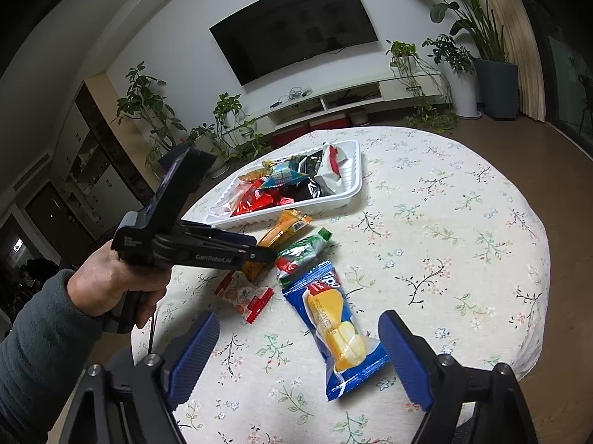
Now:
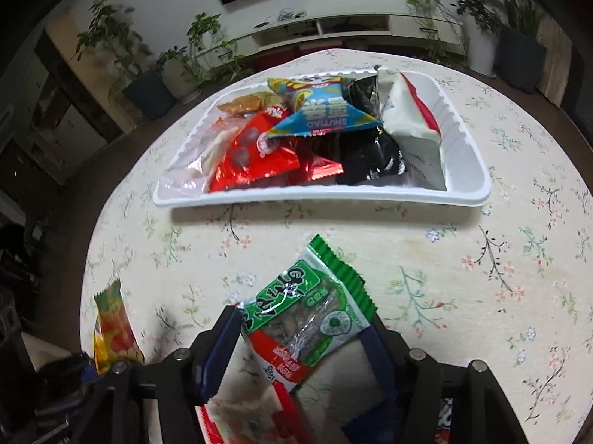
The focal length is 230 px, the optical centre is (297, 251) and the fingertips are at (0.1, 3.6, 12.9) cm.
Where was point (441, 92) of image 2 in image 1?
[357, 149]
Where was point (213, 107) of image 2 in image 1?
[236, 178]
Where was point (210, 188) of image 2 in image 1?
[234, 214]
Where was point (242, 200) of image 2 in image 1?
[247, 217]
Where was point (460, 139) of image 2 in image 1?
[353, 172]
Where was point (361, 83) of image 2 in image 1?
[310, 157]
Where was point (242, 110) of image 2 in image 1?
[251, 179]
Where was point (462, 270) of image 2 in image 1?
[347, 231]
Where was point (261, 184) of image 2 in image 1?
[256, 210]
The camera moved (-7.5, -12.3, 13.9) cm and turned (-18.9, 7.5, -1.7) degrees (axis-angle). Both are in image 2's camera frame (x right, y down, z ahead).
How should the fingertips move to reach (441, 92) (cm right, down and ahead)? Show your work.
Match in image 1: (357, 149)
Lens distortion: too large to triangulate
Estimated depth ≈ 14.9 cm
Right of the camera ≈ 14.0 cm
Down from the camera ≈ -15.5 cm
Offset = (right, down, depth) − fingertips = (14.0, -15.5, 14.9) − (0.1, 3.6, 12.9) = (13.9, -19.1, 2.0) cm
Would closing now pinch that exact spot? no
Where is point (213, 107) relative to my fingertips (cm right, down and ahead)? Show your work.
Match in image 1: (236, 178)
Lens distortion: too large to triangulate
Estimated depth ≈ 23.8 cm
Right of the camera ≈ -10.8 cm
Down from the camera ≈ -18.5 cm
Offset = (right, down, depth) − fingertips = (-10.8, -18.5, 23.8) − (0.1, 3.6, 12.9) = (-10.9, -22.1, 10.9) cm
Would closing now pinch that exact spot? no
